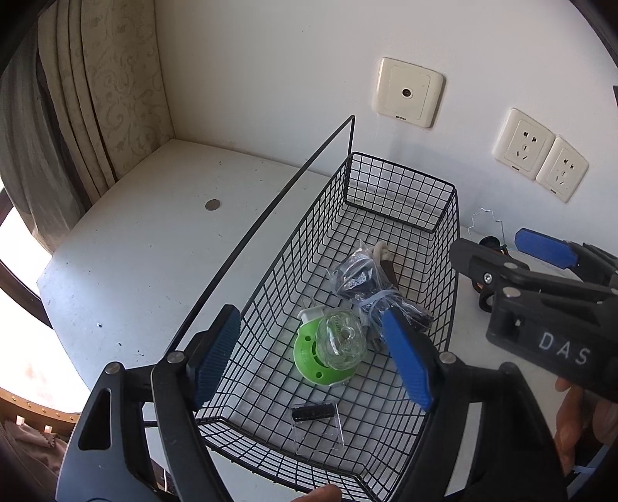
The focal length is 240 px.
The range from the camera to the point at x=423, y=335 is 9 centimetres.
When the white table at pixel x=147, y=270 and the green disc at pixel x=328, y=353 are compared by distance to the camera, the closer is the green disc.
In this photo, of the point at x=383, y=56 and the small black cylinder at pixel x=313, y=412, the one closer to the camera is the small black cylinder at pixel x=313, y=412.
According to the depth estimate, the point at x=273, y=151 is 42 centimetres from the camera.
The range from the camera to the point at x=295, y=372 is 22 centimetres.
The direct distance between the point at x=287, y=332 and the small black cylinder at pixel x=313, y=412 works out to 9 centimetres.
